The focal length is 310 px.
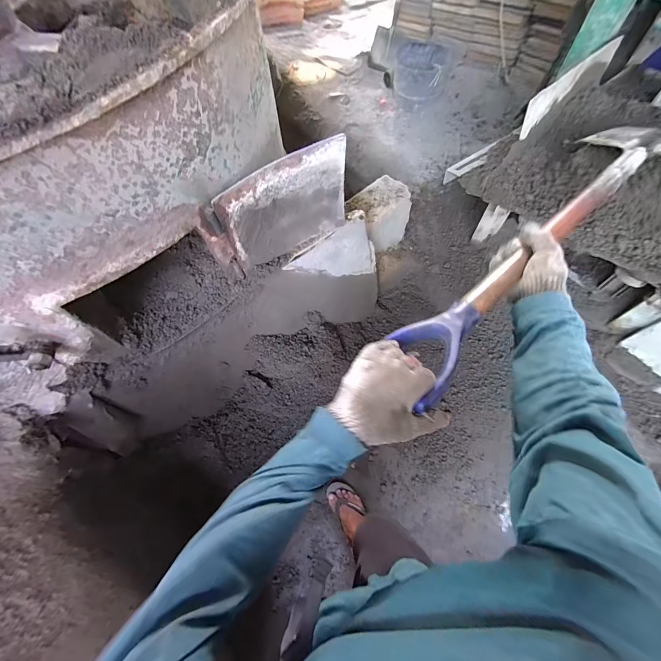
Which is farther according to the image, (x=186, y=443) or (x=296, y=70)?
(x=296, y=70)

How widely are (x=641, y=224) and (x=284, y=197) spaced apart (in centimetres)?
83.0

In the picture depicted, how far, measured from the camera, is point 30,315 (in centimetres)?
65.5

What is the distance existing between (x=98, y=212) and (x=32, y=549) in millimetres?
734

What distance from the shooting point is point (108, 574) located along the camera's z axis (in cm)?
75.9

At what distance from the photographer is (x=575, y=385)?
369 millimetres

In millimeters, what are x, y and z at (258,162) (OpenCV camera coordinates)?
(-198, -461, 860)

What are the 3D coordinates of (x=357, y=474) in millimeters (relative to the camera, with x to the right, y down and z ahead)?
(105, 565, 1229)

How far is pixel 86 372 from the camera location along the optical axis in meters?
0.842

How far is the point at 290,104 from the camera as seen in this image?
190.1 cm

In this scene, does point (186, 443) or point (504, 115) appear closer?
point (186, 443)

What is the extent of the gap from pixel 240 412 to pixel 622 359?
1482mm

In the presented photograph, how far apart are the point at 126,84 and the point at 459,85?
76.40 inches

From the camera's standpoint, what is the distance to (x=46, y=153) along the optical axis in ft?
1.548

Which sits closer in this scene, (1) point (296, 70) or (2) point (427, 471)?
(2) point (427, 471)

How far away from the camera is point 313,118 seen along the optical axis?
1.920 meters

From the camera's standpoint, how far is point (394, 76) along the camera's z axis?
1741 mm

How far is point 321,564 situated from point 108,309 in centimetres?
107.4

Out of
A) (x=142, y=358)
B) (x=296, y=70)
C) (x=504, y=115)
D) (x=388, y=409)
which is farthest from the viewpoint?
(x=296, y=70)

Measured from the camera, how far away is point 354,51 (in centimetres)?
203.4

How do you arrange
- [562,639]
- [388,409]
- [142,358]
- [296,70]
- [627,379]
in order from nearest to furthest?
[562,639] < [388,409] < [142,358] < [627,379] < [296,70]

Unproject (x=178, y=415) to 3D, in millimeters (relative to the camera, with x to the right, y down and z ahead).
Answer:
(-541, 303, 1118)

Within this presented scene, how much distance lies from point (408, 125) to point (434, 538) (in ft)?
6.588
